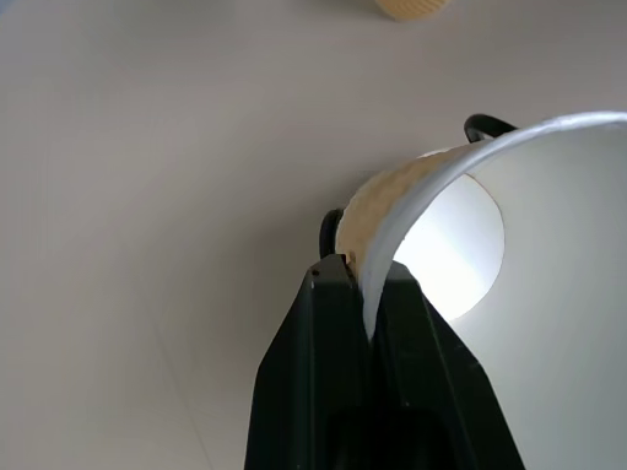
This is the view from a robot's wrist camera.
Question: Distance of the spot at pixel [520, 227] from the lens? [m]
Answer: Roughly 0.156 m.

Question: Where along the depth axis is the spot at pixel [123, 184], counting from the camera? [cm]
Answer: It's about 39.4 cm away.

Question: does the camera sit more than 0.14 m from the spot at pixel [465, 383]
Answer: no

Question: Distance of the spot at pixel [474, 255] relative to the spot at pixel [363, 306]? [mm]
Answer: roughly 101 mm

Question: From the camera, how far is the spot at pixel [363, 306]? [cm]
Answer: Roughly 7.3 cm.

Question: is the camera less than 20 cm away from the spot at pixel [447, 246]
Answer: yes

